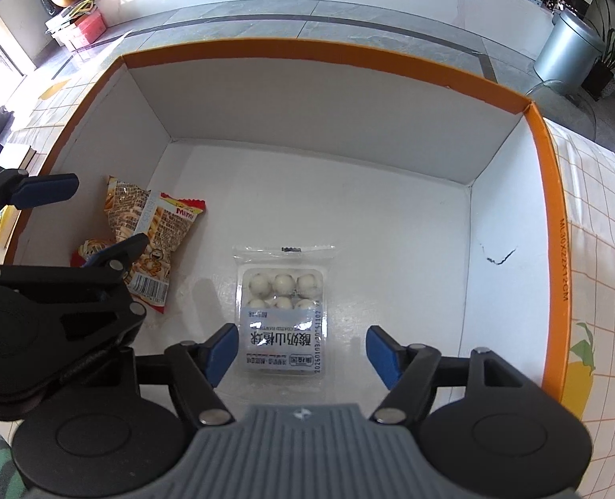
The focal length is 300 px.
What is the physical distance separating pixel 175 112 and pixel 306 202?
5.47 inches

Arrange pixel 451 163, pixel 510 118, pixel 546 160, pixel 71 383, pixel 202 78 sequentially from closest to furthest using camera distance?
pixel 71 383 → pixel 546 160 → pixel 510 118 → pixel 202 78 → pixel 451 163

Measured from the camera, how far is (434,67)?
134 millimetres

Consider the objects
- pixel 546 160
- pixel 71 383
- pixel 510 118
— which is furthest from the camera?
pixel 510 118

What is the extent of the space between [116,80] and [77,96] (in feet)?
0.97

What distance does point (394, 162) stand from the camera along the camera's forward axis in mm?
226

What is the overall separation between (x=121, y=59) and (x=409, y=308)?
0.942ft

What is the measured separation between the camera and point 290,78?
168 millimetres

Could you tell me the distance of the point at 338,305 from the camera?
205 millimetres

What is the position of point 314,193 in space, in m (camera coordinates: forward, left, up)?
(0.232, -0.005, 0.044)

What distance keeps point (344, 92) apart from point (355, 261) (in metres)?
0.12

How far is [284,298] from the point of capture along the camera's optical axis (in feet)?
0.64

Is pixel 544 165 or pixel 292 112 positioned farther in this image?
pixel 292 112

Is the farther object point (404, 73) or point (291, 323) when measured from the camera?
point (291, 323)

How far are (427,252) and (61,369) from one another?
22.8cm

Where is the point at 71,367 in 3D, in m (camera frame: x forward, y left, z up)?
(0.065, 0.073, -0.036)

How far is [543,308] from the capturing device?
0.11 meters

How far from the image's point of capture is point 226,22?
1.01 meters

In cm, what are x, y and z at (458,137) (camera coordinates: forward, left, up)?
(17.7, -10.4, 7.8)

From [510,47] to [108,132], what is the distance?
1.61 m

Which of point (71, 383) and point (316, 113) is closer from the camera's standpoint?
point (71, 383)

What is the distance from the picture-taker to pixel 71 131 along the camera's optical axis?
0.14 meters

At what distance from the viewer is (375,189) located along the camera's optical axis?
231mm
